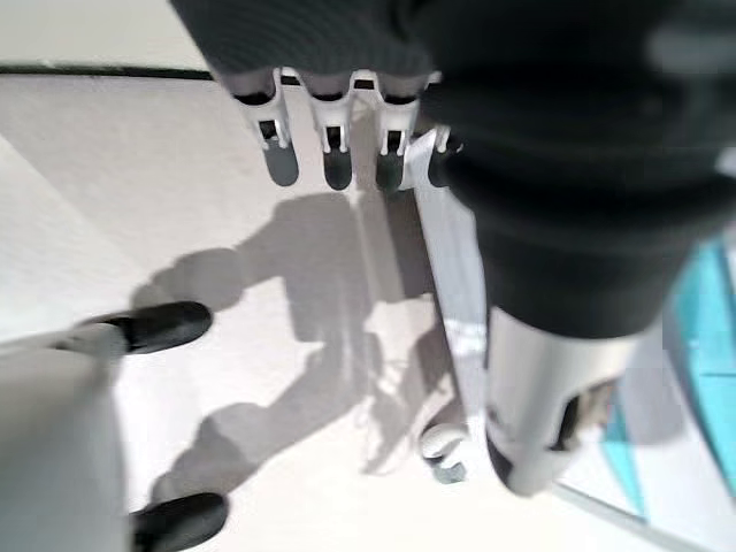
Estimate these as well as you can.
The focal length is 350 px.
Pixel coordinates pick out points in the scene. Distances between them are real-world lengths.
Euclidean the spot at pixel [119, 68]–the spot at pixel [223, 280]: 37 centimeters.
camera-to-spot at pixel [143, 403] distance: 55 centimeters.
the spot at pixel [223, 280] z-depth: 61 centimeters.
the spot at pixel [400, 288] camera range: 71 centimeters.
estimated 3D distance, the spot at pixel [140, 431] to the spot at pixel [163, 178]: 41 centimeters.
the spot at pixel [119, 68] camera distance: 58 centimeters.
